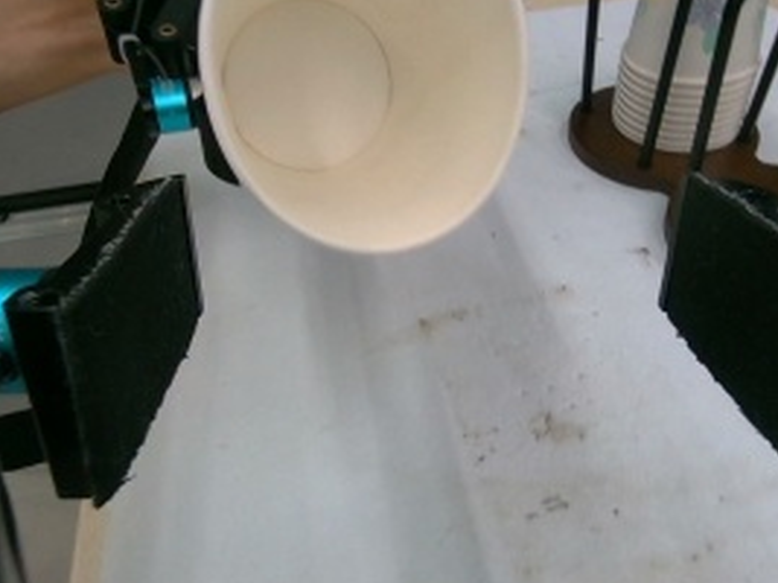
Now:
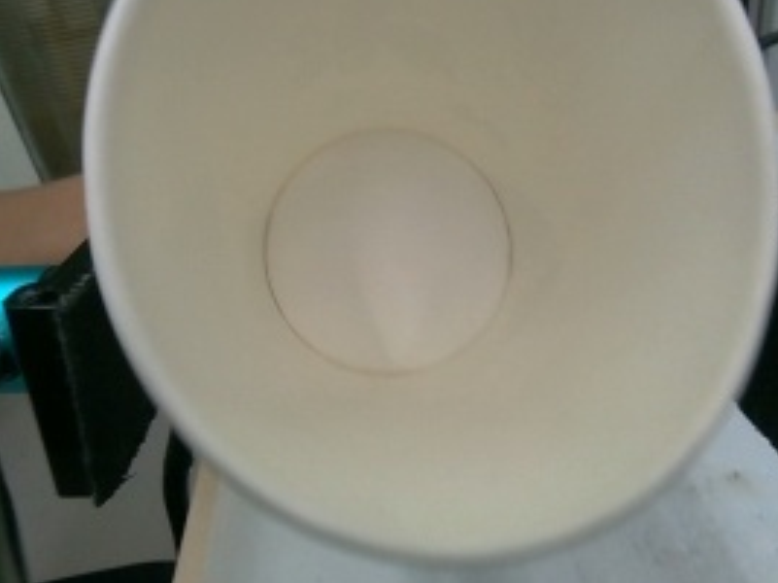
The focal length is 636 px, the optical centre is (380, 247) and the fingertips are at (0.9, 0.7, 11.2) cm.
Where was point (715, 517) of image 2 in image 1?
[544, 318]
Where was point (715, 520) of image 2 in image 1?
[543, 320]
